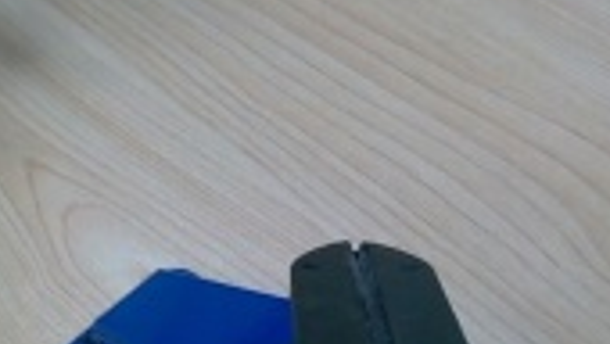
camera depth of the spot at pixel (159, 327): 20.1 centimetres
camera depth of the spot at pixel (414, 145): 26.1 centimetres
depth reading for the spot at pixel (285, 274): 22.9 centimetres
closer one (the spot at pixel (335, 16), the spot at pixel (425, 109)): the spot at pixel (425, 109)
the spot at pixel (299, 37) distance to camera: 30.7 centimetres
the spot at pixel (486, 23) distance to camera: 30.1 centimetres
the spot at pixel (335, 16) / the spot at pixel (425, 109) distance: 6.5 centimetres
